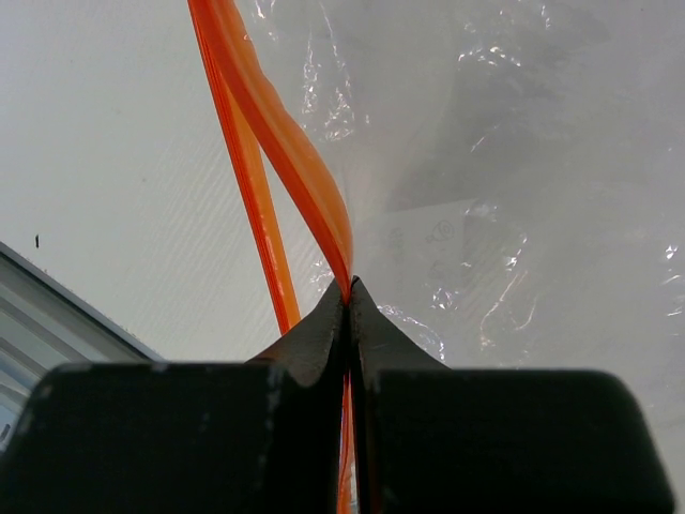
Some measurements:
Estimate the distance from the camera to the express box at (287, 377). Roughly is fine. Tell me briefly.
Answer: The camera can't see the express box from here.
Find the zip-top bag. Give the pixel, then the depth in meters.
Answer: (514, 193), 0.25 meters
